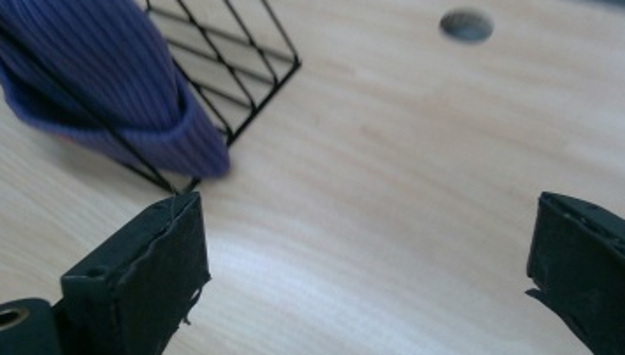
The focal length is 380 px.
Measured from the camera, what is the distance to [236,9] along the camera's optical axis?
15.69 inches

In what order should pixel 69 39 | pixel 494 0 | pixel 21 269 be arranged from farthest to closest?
pixel 494 0
pixel 21 269
pixel 69 39

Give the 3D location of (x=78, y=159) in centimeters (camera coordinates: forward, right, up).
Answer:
(31.2, -18.5, 1.4)

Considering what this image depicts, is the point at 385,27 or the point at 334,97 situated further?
the point at 385,27

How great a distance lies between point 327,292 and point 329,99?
0.160 meters

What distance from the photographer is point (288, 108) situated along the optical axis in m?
0.318

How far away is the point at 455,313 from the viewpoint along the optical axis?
0.220 meters

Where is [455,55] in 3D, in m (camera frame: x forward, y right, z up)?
(0.332, 0.127, 0.108)

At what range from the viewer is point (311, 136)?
30.0 centimetres

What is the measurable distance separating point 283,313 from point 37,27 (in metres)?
0.195

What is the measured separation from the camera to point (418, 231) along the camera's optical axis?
0.249 meters

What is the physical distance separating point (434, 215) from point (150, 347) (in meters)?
0.216

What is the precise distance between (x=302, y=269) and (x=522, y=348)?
0.135 m

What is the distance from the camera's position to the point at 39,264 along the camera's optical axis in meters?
0.265

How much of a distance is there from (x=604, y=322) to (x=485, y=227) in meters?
0.188

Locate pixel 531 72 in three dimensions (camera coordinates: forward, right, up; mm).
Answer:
(312, 185, 88)

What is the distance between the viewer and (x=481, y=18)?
354 millimetres

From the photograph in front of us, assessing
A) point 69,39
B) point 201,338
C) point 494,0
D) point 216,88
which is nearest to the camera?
point 69,39

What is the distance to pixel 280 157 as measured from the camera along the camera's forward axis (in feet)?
0.960

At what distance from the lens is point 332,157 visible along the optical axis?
28.8 centimetres

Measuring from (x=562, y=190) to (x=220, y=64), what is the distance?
11.74 inches

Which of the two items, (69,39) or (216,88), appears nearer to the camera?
(69,39)
